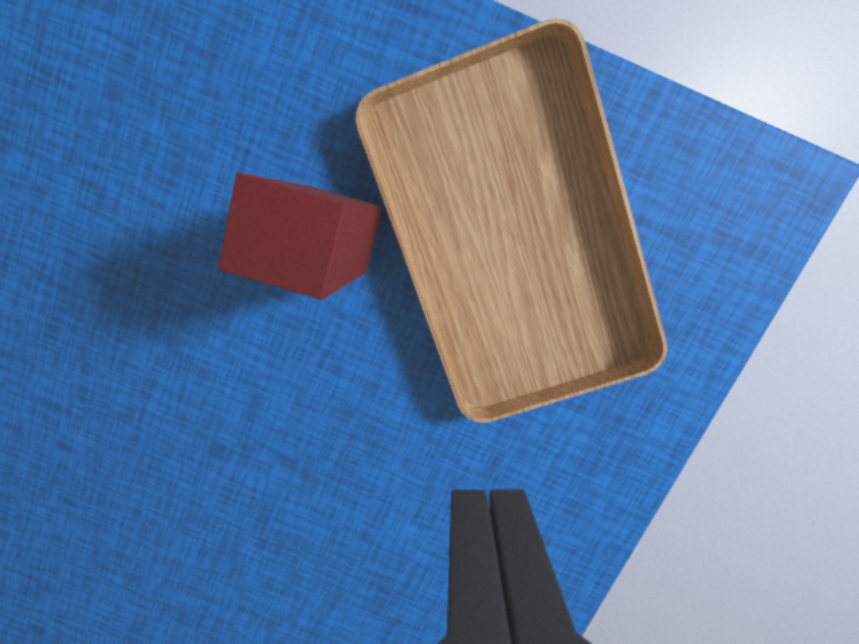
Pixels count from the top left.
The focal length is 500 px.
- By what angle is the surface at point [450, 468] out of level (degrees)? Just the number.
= 0
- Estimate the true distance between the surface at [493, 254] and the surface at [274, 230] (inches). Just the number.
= 6.9
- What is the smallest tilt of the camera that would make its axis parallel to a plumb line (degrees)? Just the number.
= 13
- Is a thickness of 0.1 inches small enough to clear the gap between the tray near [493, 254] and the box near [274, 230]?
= Yep.
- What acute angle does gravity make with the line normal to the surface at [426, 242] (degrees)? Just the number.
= 0
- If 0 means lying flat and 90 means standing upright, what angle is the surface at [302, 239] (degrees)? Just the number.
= 0
